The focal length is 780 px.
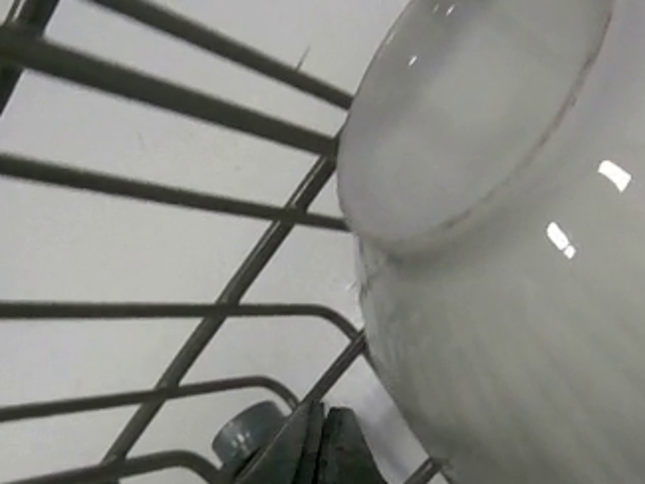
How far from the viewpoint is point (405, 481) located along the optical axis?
0.770 ft

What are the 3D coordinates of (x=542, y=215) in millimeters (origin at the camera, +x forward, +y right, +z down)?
(94, 26, -3)

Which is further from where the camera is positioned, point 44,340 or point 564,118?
point 44,340

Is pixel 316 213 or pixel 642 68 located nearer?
pixel 642 68

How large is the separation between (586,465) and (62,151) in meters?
0.299

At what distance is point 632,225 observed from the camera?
3.51 inches

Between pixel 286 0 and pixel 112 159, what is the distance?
10.0 cm

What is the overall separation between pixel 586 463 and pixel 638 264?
0.028 meters

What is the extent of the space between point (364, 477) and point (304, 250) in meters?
0.173

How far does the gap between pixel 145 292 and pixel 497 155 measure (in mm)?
233

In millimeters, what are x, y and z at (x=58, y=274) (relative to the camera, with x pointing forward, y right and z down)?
(341, -113, 15)

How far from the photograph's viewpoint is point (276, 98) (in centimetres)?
28.6

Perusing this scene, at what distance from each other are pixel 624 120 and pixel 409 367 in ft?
0.161

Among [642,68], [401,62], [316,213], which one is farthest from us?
[316,213]

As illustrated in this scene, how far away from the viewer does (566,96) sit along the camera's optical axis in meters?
0.093

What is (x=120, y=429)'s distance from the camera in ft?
1.030

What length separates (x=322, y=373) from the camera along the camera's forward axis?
0.260 meters

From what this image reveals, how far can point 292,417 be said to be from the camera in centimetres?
13.3

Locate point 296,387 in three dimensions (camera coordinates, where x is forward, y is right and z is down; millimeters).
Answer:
(266, -9, 50)

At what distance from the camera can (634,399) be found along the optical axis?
92mm

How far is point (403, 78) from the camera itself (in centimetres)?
12.6

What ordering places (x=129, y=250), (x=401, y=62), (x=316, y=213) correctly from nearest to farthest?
(x=401, y=62), (x=316, y=213), (x=129, y=250)

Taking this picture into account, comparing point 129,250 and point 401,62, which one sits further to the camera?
point 129,250
